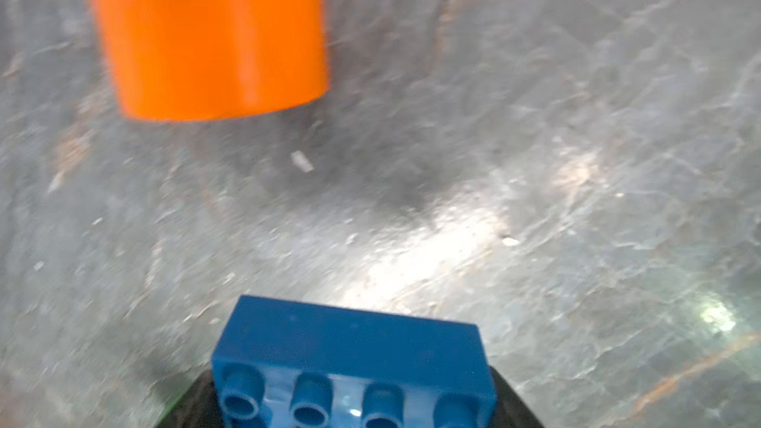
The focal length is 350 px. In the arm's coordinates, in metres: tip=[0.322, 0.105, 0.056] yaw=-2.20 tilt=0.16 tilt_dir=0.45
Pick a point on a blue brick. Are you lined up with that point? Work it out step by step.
Blue brick: pixel (348, 341)
Going straight down, the gripper lands at: (351, 387)
Offset right in the image ≈ -0.001 m
Offset up in the image ≈ 0.019 m
Image right, in the arm's axes = (cos(yaw), sin(yaw)) = (cos(-2.20), sin(-2.20)) = (-0.589, -0.808)
Image up, in the arm's axes = (-sin(yaw), cos(yaw)) = (0.808, -0.589)
Move = offset right × image right + offset up × image up = -0.001 × (-0.589, -0.808) + 0.019 × (0.808, -0.589) = (0.016, -0.010) m
Target = tip + move = (0.322, 0.105) + (0.016, -0.010) = (0.338, 0.095) m
Distance to move = √(0.016² + (-0.010)²) = 0.019 m
Lined up (within 0.02 m)? 0.019 < 0.02, so yes
